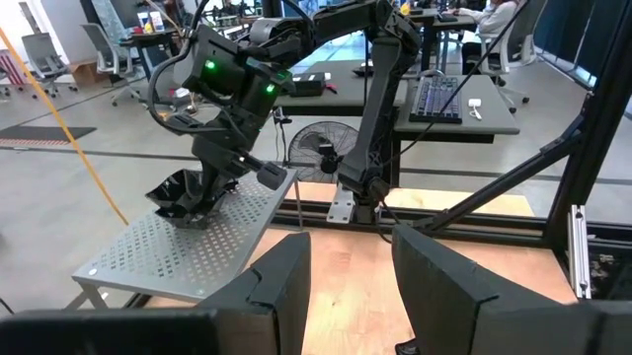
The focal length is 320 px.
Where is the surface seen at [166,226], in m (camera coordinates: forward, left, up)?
(0.504, 0.241, -0.072)

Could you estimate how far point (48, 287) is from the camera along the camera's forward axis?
1701mm

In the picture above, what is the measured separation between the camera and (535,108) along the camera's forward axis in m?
3.22

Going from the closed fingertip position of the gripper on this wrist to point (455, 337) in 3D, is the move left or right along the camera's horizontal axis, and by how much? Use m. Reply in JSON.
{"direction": "right", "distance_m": 0.019}

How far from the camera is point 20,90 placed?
16.082ft

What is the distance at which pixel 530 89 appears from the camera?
145.35 inches

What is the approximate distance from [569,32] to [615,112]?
4.35m

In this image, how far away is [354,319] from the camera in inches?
20.01

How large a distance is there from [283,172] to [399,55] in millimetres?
282

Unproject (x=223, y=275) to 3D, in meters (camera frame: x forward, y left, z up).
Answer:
(0.407, 0.121, -0.121)

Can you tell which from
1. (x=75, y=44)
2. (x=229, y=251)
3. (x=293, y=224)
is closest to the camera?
(x=229, y=251)

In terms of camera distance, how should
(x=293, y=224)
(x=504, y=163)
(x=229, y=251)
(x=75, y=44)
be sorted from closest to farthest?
(x=229, y=251)
(x=293, y=224)
(x=504, y=163)
(x=75, y=44)

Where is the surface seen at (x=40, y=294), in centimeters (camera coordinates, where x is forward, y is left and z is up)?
(166.7, 146.4, -60.0)

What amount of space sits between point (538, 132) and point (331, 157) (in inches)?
81.50

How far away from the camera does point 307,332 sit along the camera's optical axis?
49.5 centimetres

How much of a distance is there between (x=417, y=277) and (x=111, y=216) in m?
2.58

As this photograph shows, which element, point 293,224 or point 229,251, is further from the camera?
point 293,224

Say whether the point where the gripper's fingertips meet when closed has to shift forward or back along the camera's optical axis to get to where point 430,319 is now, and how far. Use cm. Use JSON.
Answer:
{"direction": "back", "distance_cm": 3.1}

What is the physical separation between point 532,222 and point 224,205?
0.59 meters

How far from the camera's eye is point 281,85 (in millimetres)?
415

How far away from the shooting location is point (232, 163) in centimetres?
43.1

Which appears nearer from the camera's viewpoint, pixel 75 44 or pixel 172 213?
pixel 172 213

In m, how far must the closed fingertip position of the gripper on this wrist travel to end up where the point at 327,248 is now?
0.55

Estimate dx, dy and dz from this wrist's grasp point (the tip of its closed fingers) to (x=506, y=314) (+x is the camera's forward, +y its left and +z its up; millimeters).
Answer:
(-58, -20, -3)

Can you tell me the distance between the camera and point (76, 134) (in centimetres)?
348.0

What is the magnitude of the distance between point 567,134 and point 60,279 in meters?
2.28

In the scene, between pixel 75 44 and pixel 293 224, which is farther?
pixel 75 44
